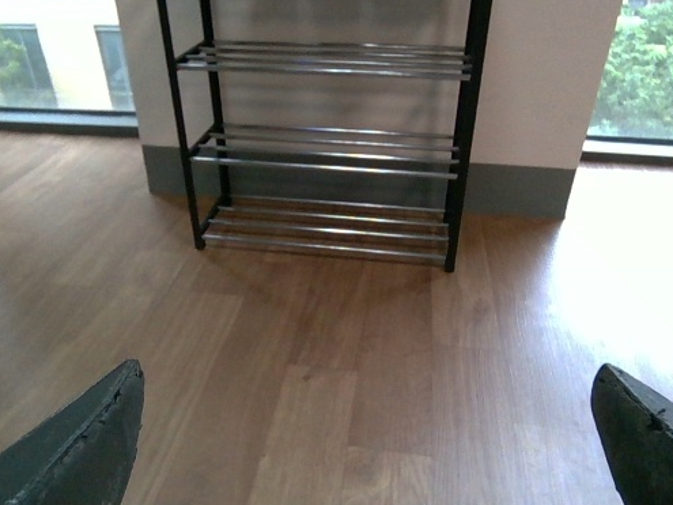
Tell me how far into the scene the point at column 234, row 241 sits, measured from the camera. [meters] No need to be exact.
1.10 meters
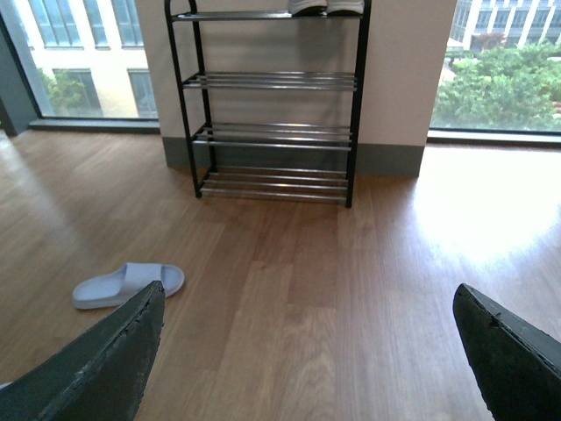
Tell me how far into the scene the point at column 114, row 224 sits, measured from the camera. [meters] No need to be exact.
1.01 meters
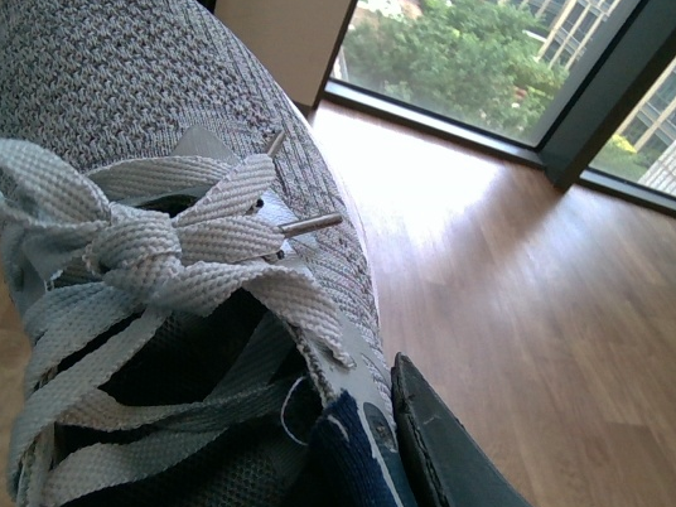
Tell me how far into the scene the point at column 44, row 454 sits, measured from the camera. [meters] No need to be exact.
0.08 meters
